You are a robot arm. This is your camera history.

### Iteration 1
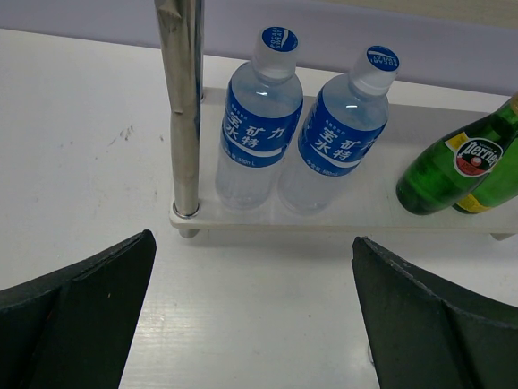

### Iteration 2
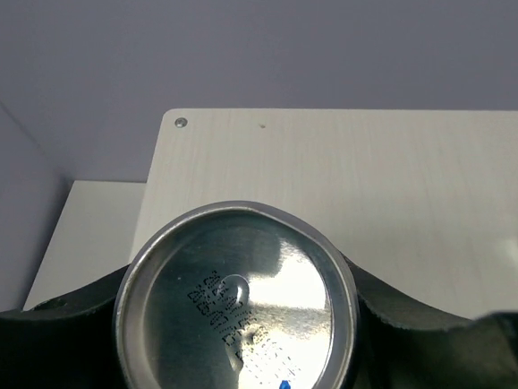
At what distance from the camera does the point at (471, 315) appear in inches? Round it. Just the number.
9

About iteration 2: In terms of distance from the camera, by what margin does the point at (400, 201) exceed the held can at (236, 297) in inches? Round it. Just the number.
8

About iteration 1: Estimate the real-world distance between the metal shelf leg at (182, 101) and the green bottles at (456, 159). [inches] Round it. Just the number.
11

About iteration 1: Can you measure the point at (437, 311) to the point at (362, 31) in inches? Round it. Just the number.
23

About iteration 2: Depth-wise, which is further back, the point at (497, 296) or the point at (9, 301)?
point at (9, 301)

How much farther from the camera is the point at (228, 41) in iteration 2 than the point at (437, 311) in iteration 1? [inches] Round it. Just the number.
15

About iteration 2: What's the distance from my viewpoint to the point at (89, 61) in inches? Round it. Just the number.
19

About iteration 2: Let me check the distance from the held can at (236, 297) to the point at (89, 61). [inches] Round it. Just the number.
20

